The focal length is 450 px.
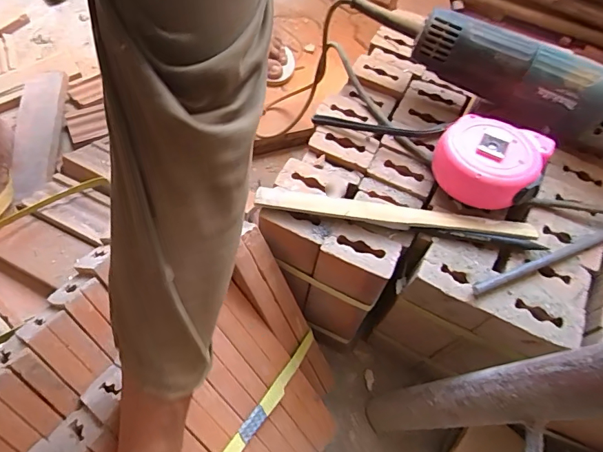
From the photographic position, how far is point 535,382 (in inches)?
12.36

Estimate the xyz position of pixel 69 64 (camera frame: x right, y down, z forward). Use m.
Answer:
(-0.405, -0.281, 0.763)

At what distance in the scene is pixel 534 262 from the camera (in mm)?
393

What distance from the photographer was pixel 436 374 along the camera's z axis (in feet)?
1.736

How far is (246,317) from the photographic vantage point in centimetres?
41.7

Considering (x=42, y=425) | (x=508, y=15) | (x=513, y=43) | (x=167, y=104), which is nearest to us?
(x=167, y=104)

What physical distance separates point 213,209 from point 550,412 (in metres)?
0.257

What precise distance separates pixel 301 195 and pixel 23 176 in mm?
453

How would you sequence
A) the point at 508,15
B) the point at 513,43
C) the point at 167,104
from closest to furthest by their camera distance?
the point at 167,104, the point at 513,43, the point at 508,15

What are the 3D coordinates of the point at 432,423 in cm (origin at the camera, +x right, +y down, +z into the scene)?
(12.0, 18.2, 42.4)

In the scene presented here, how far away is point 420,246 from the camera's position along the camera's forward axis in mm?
405

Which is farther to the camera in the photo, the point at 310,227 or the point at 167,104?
the point at 310,227

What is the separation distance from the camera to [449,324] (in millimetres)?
417

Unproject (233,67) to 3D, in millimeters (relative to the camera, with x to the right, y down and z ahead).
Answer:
(-33, -77, 218)

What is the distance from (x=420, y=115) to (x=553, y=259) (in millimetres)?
187

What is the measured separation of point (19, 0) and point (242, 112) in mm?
892

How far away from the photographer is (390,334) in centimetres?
51.1

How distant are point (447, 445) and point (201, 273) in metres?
0.417

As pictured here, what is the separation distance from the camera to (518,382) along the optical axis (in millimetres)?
328

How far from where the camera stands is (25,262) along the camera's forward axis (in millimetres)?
500

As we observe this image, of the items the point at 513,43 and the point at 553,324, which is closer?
the point at 553,324

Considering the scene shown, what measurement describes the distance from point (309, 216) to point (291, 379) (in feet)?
0.564

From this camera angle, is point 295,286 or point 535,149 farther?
point 295,286
